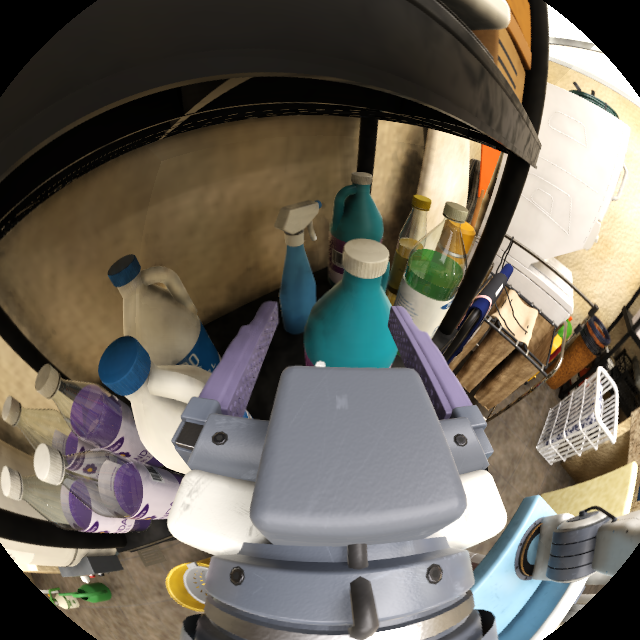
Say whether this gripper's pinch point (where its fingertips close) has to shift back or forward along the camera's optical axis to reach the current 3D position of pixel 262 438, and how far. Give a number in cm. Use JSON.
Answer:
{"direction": "back", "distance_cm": 11.3}

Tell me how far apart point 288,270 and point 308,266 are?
4.1 cm

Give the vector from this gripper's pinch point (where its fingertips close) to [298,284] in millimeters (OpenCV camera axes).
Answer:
(-48, -59, 245)

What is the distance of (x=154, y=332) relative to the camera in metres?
0.242

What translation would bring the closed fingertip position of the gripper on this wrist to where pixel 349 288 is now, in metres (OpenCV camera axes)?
(0.018, -0.026, 0.054)

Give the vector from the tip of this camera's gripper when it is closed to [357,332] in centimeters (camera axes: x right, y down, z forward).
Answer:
(2.7, 1.7, 6.5)

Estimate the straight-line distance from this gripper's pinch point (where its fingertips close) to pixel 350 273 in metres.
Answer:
0.057

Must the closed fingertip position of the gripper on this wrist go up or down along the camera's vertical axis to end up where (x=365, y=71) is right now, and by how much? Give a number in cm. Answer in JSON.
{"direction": "up", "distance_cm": 5.0}

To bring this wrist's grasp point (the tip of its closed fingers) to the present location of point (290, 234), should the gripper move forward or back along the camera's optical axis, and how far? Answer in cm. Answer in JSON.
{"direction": "forward", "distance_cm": 18.1}

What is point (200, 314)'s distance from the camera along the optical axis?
52.0 cm

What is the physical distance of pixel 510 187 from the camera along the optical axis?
0.239 metres

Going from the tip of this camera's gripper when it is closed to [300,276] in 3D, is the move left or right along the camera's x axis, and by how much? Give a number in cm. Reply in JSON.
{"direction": "left", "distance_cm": 4.4}

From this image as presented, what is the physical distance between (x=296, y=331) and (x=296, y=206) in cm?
25.9

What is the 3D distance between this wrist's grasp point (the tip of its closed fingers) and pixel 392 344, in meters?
0.114

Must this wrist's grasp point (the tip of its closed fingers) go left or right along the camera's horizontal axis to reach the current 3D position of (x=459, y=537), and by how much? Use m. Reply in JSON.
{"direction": "right", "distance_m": 0.020}

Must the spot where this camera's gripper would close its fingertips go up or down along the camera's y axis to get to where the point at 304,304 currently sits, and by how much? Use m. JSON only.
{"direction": "up", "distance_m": 0.025}

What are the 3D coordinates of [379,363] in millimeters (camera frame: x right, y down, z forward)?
(66, 48, 252)

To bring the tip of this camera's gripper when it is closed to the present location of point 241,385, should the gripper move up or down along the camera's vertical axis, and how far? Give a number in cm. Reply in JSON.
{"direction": "down", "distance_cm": 3.2}

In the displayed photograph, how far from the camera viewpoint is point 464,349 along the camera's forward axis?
1104mm

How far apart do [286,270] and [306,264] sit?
0.125ft
